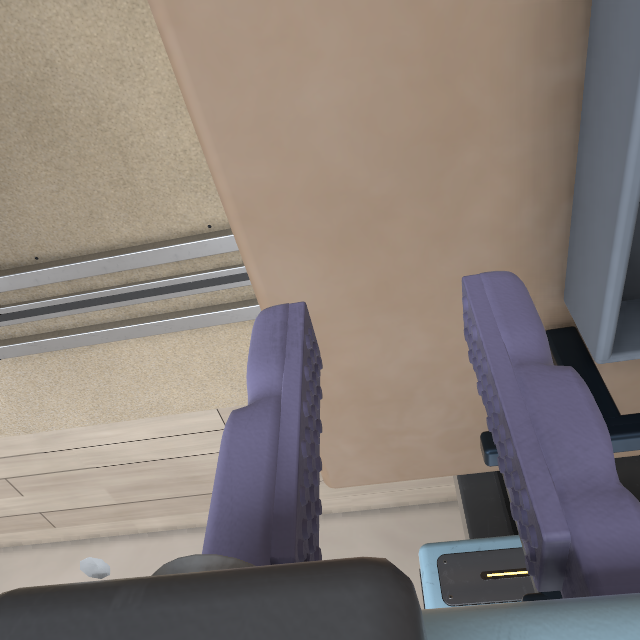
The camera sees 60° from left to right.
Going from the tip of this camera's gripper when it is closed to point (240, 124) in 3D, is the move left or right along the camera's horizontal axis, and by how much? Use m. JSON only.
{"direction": "left", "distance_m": 0.037}

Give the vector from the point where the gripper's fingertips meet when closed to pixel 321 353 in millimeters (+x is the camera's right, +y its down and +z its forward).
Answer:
(2, 20, 241)

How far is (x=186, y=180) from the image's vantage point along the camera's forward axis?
1.140 metres

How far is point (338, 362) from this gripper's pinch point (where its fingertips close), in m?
0.248

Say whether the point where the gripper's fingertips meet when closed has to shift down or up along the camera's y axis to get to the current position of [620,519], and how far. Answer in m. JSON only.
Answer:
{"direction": "down", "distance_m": 0.023}

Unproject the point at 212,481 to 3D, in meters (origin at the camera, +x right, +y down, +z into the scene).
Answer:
(-0.363, 0.546, 1.879)

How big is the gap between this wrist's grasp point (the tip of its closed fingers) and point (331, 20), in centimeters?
17.1

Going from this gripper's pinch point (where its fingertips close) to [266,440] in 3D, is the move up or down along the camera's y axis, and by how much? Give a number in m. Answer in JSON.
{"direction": "down", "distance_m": 0.017}

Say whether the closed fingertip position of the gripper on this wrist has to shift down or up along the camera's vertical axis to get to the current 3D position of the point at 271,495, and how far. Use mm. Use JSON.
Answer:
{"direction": "down", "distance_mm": 24}

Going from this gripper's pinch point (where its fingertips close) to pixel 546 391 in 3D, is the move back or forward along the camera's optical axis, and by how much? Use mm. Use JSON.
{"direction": "back", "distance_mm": 35}

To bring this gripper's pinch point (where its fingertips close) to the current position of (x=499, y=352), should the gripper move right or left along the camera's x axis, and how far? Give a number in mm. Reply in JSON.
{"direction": "right", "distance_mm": 31}

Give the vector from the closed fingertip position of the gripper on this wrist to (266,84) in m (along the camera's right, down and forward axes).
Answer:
(-0.023, -0.107, 0.131)

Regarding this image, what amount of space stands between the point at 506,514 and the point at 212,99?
0.786 meters

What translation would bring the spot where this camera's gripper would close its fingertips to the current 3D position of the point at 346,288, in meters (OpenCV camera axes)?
(0.016, -0.020, 0.206)

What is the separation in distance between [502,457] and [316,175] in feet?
0.703

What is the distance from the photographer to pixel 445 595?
49.8 centimetres

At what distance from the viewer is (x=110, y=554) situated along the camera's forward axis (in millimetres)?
2071

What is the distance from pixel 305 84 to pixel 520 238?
14.1cm

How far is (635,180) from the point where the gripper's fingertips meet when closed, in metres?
0.170

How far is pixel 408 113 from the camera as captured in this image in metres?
0.258
